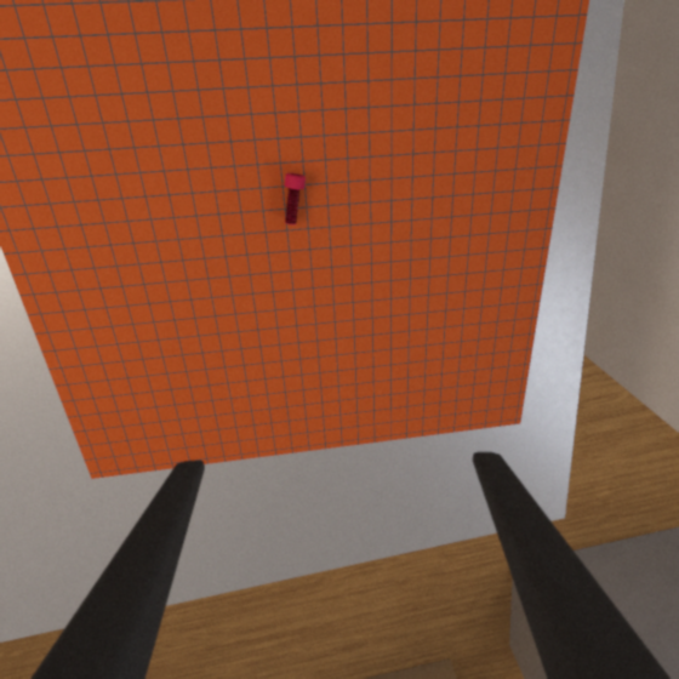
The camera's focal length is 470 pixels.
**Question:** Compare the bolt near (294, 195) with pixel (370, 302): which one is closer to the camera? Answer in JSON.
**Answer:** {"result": "bolt near (294, 195)"}

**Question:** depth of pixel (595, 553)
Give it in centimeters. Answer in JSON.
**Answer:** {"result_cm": 185.8}

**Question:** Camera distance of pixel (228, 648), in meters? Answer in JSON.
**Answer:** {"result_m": 1.876}

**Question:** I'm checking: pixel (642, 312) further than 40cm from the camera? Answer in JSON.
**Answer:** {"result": true}

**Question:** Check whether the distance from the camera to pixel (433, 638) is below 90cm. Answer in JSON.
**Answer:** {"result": false}

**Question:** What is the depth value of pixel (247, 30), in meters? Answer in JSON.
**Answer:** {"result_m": 0.323}

